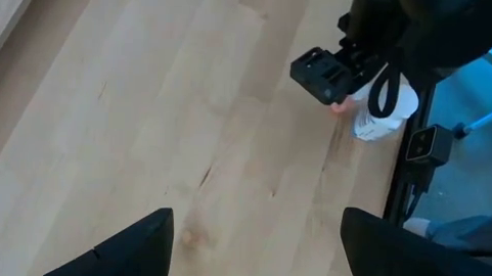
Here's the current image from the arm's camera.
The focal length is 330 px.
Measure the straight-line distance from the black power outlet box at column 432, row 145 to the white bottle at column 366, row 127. 8.1 centimetres
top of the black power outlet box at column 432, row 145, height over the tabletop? 5.6 centimetres
